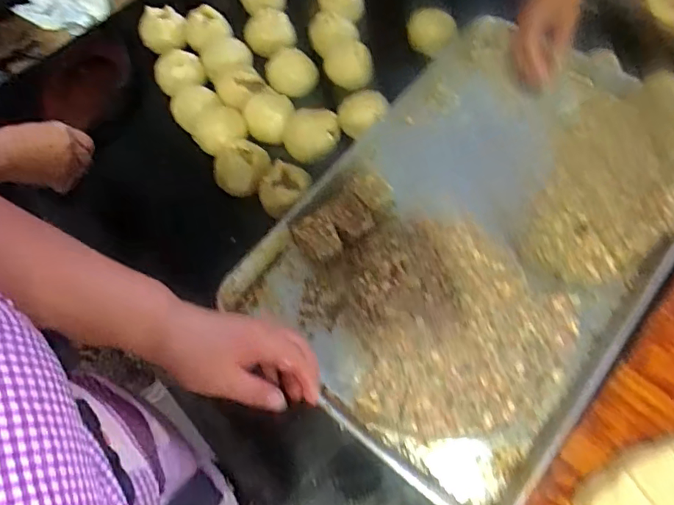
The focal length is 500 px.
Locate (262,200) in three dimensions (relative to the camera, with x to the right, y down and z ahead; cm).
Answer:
(-9.8, -7.0, 66.5)

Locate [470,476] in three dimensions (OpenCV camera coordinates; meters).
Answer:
(0.143, 0.238, 0.536)

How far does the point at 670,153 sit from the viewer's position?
604 mm

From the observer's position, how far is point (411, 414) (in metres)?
0.512

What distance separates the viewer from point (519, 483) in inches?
19.87

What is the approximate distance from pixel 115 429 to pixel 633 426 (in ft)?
1.597

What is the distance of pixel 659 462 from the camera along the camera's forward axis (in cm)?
45.7

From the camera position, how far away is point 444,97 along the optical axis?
75.5 cm

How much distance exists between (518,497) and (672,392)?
0.646 feet

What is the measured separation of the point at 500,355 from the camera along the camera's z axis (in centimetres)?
53.8

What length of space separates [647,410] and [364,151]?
46.2 cm

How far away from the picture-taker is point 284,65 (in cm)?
76.4

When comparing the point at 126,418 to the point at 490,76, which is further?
the point at 490,76

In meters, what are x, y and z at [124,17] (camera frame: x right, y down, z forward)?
(-0.352, -0.392, 0.833)

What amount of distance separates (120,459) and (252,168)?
1.406 feet

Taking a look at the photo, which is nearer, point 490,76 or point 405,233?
point 405,233

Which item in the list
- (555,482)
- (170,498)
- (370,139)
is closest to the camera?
(170,498)

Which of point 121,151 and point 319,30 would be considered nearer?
point 319,30

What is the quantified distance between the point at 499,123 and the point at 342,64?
261 millimetres

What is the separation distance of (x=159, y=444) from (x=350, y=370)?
0.268 meters

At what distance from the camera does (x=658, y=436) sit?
0.503 metres

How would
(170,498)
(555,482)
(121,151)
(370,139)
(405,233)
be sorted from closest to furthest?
1. (170,498)
2. (555,482)
3. (405,233)
4. (370,139)
5. (121,151)

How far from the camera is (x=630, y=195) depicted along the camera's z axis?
601 mm
